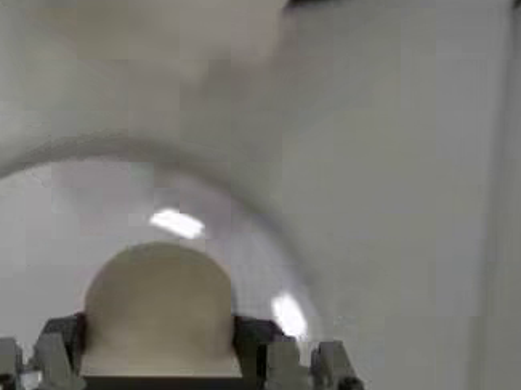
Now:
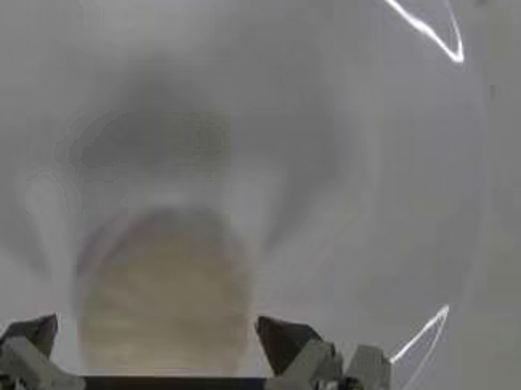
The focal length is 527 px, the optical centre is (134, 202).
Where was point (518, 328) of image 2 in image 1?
out of view
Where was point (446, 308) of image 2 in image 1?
out of view
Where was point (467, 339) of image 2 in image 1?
out of view
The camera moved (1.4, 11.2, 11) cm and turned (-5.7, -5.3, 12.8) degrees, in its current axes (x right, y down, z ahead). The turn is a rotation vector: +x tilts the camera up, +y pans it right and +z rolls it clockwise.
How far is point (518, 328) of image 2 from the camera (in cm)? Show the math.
Match in image 1: out of view, so can't triangulate
Estimated depth ≈ 29.0 cm
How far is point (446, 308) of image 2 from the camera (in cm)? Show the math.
Match in image 1: out of view, so can't triangulate
Estimated depth ≈ 28.5 cm
